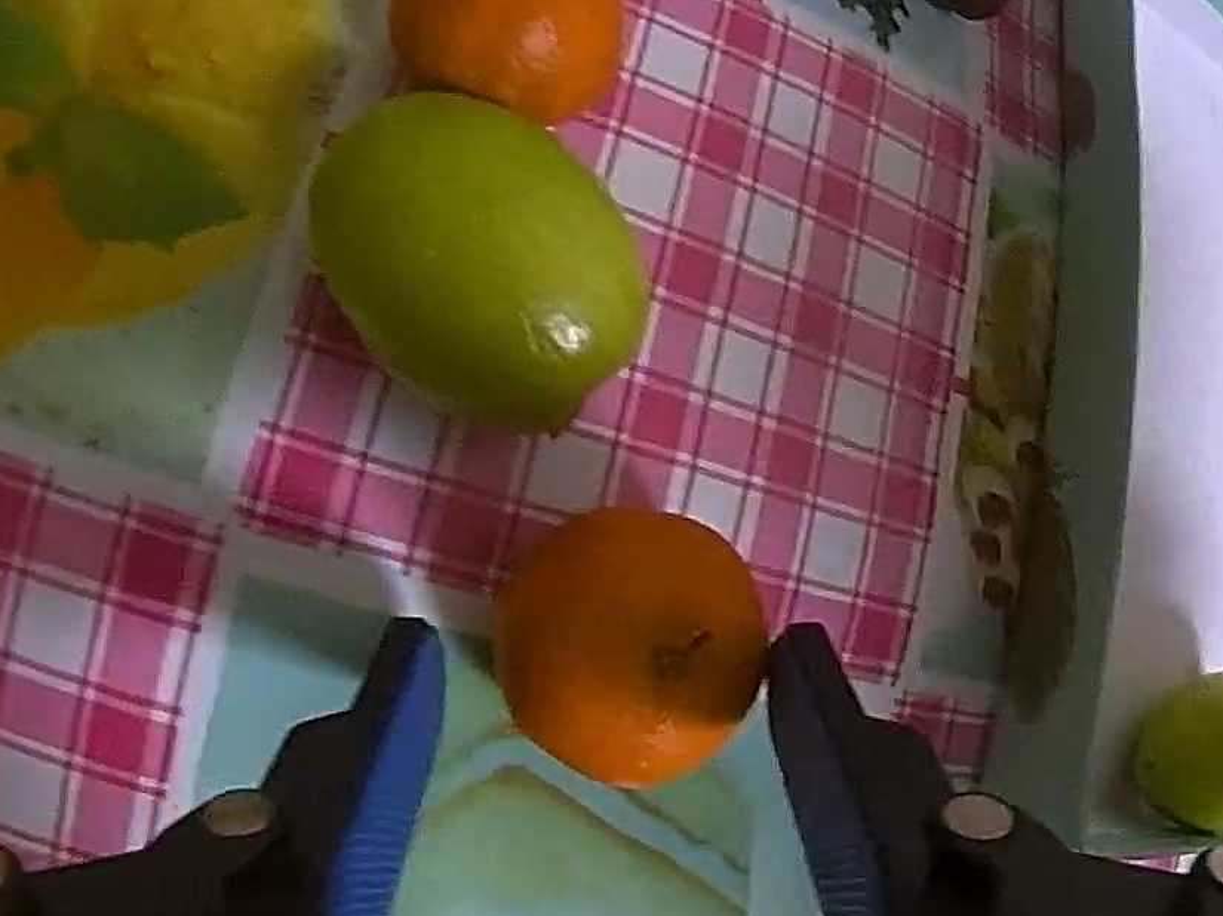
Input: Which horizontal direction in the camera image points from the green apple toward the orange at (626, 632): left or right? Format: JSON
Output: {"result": "left"}
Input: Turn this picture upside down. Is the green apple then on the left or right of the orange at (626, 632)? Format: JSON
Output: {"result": "left"}
